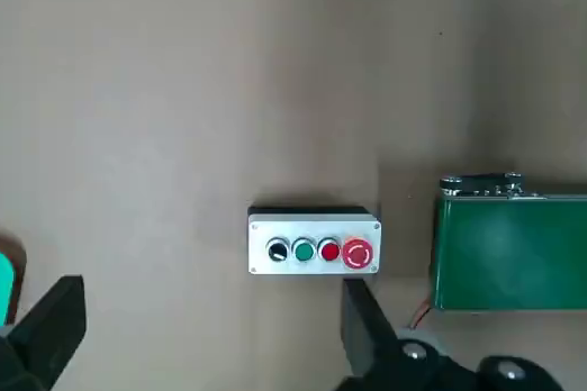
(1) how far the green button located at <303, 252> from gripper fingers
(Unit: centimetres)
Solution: 41.5 centimetres
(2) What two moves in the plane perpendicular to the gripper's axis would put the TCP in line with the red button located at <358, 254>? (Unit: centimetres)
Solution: 15.1 centimetres to the right; 13.7 centimetres down
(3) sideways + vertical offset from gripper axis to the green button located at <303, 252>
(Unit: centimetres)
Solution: 8.2 centimetres to the right; 13.7 centimetres down
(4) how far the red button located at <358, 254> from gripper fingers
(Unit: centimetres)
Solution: 43.0 centimetres
